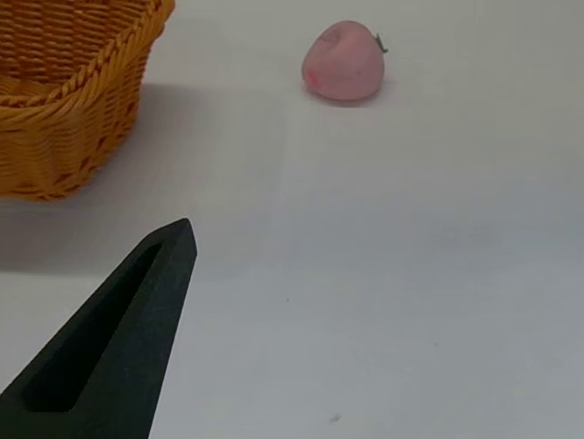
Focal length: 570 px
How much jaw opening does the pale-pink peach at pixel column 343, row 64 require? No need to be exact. 2in or so.
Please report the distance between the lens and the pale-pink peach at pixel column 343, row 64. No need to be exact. It's roughly 16in from the lens.
